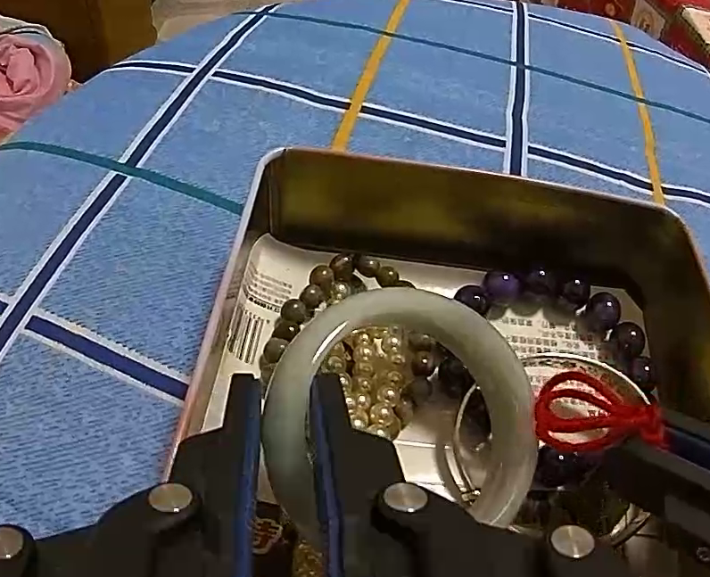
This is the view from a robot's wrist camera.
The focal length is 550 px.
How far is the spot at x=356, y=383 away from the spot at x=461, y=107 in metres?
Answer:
0.163
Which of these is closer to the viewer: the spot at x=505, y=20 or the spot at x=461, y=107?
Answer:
spot at x=461, y=107
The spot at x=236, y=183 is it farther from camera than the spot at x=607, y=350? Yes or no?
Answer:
yes
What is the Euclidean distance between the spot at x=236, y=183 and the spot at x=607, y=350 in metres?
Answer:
0.155
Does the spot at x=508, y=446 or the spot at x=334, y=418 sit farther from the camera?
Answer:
spot at x=508, y=446
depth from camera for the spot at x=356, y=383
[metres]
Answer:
0.159
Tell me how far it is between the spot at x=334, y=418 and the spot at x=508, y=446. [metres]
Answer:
0.055
